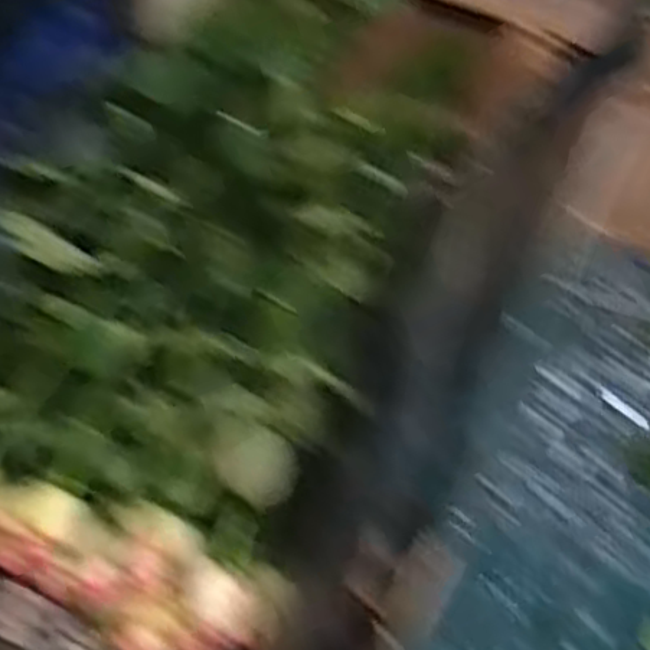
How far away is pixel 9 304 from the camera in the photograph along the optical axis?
0.847 m

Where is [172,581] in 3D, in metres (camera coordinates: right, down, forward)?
(-0.104, 0.174, 0.663)

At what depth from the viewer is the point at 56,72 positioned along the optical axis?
2.853ft

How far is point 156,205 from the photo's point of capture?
2.804 ft

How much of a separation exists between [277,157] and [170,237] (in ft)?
0.474

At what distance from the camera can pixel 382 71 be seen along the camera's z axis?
1.118 meters

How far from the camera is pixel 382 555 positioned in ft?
1.322

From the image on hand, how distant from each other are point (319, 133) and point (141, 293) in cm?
25.4

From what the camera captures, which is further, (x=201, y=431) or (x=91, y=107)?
(x=91, y=107)

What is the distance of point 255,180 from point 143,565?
1.191 ft

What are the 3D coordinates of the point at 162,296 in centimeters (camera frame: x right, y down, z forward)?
(-13.3, -2.4, 79.1)

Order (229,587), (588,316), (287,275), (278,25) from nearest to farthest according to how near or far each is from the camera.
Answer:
(229,587) < (287,275) < (588,316) < (278,25)

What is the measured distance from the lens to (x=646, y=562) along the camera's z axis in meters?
0.789

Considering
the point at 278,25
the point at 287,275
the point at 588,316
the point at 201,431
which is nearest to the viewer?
the point at 201,431

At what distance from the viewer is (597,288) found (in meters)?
0.973

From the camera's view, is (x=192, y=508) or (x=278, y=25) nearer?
(x=192, y=508)

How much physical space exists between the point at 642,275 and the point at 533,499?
312 mm

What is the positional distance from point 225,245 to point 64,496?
0.846 feet

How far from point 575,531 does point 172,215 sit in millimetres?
436

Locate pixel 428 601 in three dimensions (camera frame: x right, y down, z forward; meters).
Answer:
(0.041, 0.110, 0.386)

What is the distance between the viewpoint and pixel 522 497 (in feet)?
2.685

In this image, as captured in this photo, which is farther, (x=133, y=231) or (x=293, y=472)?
(x=133, y=231)

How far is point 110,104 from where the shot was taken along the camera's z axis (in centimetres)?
96.3
